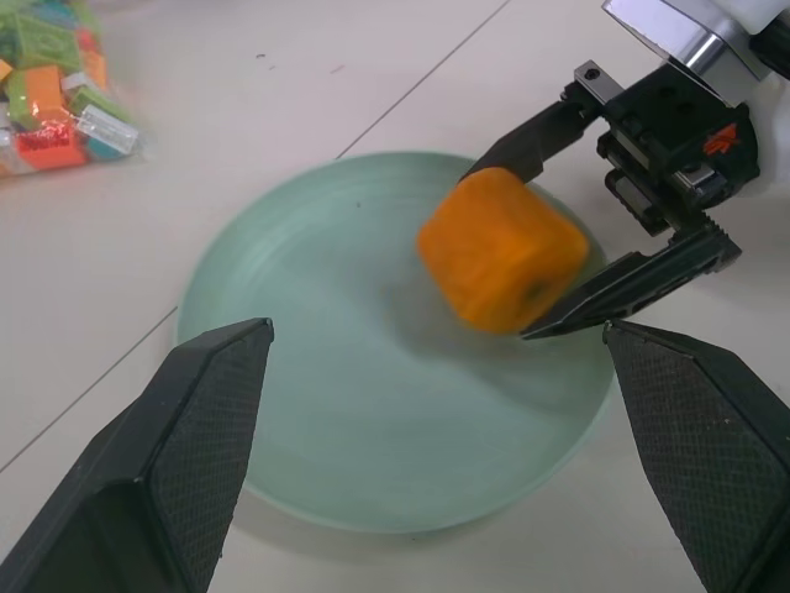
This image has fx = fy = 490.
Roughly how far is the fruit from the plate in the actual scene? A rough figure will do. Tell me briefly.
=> Around 94 millimeters, point to point.
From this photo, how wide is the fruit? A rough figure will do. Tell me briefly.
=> Around 58 millimeters, I'd say.
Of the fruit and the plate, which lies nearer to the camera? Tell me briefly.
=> The closer one is the fruit.
